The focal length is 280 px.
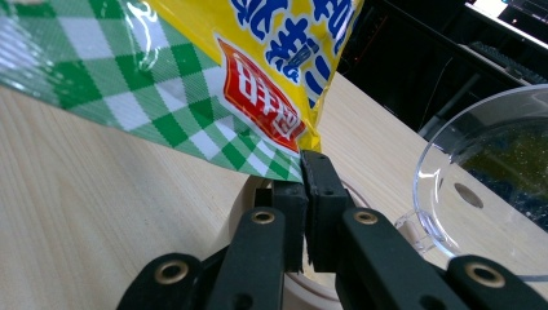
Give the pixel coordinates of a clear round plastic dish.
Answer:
(491,175)

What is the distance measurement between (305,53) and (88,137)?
0.618 feet

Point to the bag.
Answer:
[195, 71]

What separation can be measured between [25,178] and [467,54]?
1213 mm

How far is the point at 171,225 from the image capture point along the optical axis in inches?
7.81

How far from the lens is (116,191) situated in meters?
0.200

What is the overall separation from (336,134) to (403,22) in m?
0.890

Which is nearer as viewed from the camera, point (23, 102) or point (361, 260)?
point (361, 260)

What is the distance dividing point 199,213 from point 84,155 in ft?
0.317

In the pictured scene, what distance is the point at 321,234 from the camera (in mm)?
81

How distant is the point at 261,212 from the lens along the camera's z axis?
7.5 centimetres

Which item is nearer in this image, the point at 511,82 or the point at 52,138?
the point at 52,138

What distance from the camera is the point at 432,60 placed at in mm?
1600

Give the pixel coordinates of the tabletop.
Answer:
(97, 213)

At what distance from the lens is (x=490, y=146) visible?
0.134 meters

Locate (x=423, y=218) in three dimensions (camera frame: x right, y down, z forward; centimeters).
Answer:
(7.3, 3.0, 13.5)

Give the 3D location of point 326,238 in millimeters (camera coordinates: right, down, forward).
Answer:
(16, 24, 81)

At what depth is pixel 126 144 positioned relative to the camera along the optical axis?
233 millimetres

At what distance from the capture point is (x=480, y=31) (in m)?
1.423

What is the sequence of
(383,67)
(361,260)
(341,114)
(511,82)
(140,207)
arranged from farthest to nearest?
(383,67) > (511,82) > (341,114) > (140,207) > (361,260)
